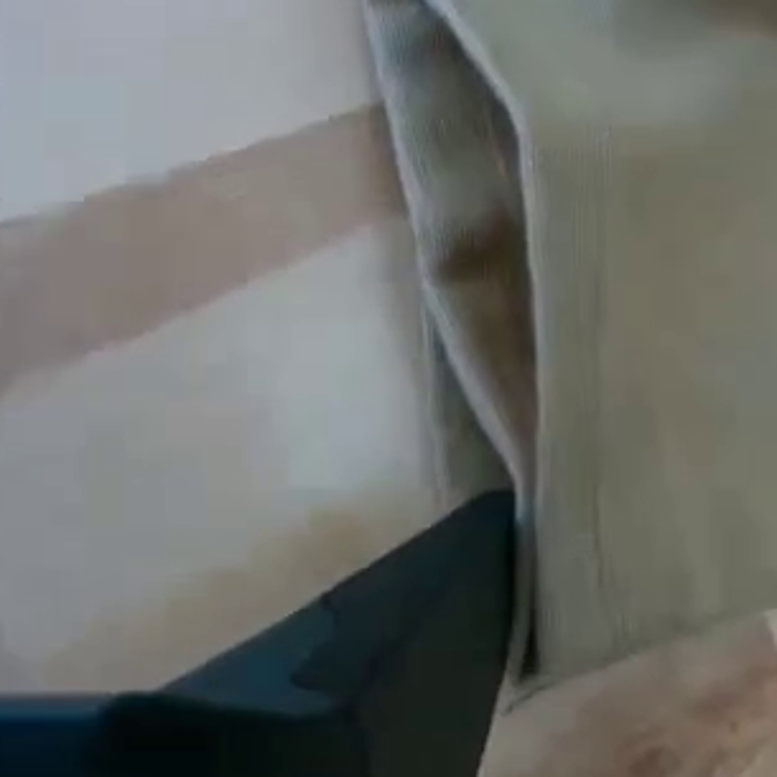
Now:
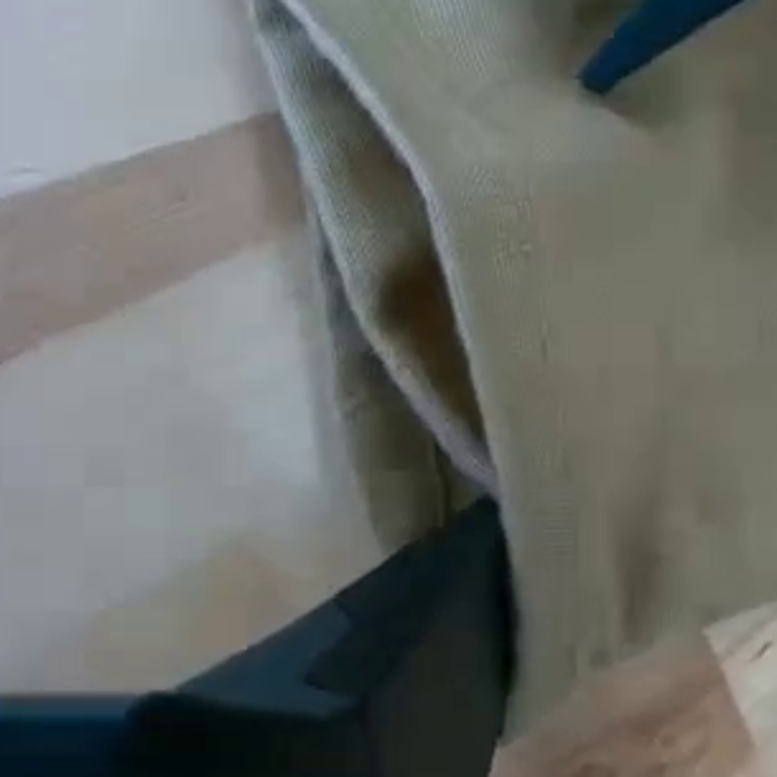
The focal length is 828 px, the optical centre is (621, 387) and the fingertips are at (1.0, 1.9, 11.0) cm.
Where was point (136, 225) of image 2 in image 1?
[249, 212]
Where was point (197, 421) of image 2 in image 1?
[292, 404]
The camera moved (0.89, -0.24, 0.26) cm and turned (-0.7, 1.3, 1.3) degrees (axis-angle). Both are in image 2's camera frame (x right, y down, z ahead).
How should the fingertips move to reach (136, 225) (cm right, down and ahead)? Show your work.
Same point in image 1: (249, 212)
Lens distortion: small
With the camera's turn undone = (249, 212) rotated by (0.7, -1.3, -1.3) degrees = (221, 208)
Parallax in x = 221 - 136 = 85 px
Pixels from centre = 221 - 621 = -400 px
Depth = (focal length · move right - pixels from centre · move ahead) / parallax = (828 · 0.89 - (-400) · 0.26) / 85 = (736.92 - (-104)) / 85 = 840.92 / 85 = 9.9 cm
Right of the camera = (x - centre x) · depth / focal length = (136 - 621) · 9.9 / 828 = -5.8 cm
Down from the camera = (y - centre y) · depth / focal length = (225 - 387) · 9.9 / 828 = -1.9 cm
Offset = (right, down, depth) - fingertips = (-5.8, -1.9, 9.9) - (1.0, 1.9, 11.0) = (-6.8, -3.8, -1.1) cm
Between the fingers? no
